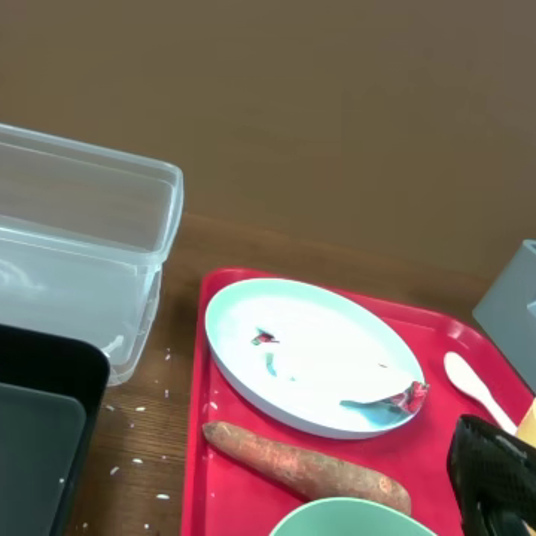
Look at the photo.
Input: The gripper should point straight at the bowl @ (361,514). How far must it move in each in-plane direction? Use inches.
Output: Translate 2.8 in right and 5.7 in down.
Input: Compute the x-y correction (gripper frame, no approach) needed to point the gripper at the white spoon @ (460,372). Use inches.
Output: Shift 8.6 in right and 7.9 in down.
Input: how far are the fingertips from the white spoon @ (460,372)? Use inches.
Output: About 15.9 in straight-line.
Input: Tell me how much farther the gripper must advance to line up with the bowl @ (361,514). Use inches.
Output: About 3.6 in.
